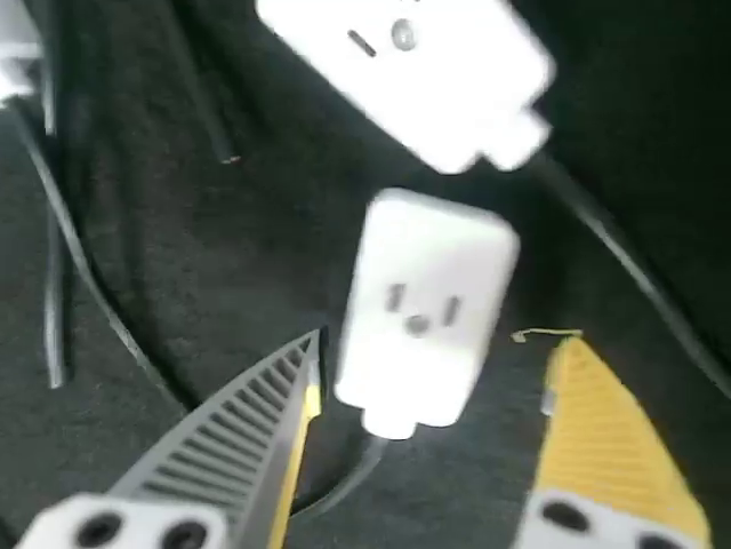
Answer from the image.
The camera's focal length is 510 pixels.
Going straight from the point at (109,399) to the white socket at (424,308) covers 5.3 inches.
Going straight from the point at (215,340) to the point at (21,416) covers 4.1 inches.
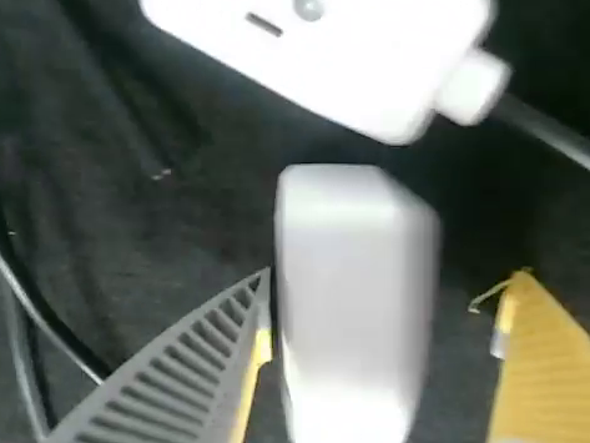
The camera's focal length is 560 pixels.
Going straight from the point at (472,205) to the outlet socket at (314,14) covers 2.3 inches.
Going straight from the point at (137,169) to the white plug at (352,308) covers 2.9 inches.
